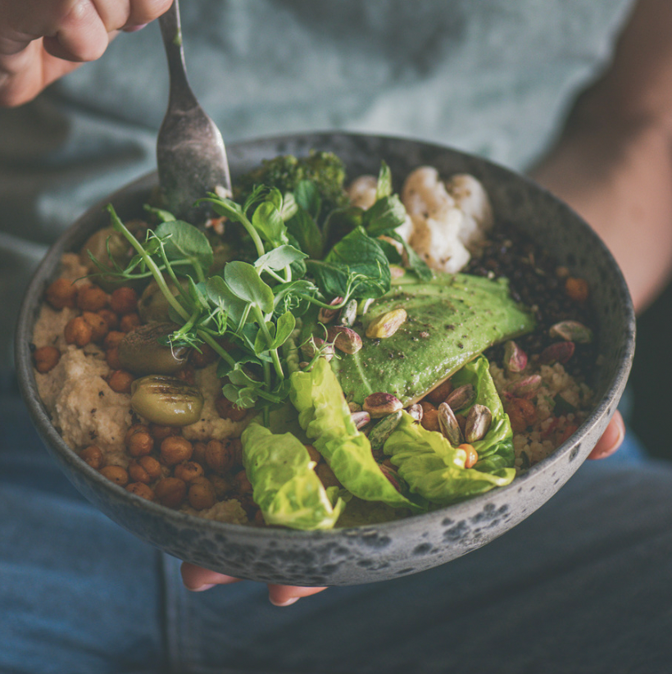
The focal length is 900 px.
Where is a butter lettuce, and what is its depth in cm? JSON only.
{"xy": [340, 435], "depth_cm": 29.9}
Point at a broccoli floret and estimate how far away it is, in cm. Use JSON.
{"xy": [297, 173], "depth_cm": 37.3}
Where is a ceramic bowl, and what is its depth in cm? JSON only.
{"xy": [384, 537], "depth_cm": 27.7}
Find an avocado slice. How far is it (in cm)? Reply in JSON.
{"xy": [428, 334], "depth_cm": 33.7}
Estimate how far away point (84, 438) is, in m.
0.321
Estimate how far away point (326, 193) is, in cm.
37.7
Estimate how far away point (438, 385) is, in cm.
33.7
